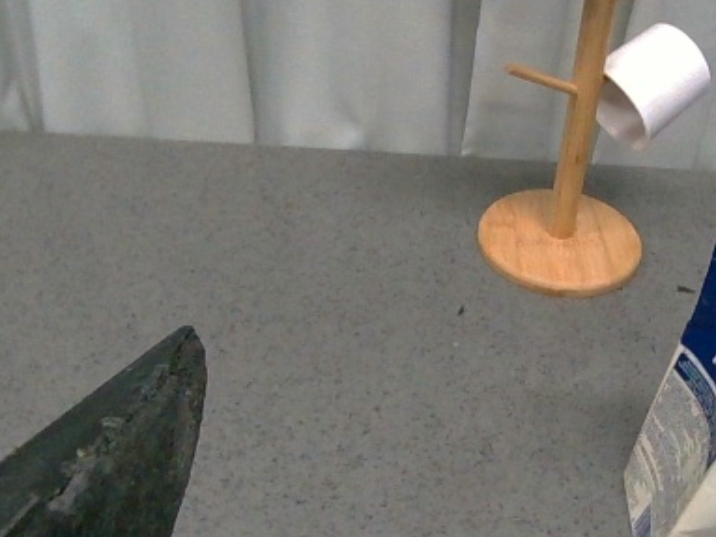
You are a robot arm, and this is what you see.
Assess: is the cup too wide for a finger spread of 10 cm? no
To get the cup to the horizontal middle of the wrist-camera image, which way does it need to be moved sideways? left
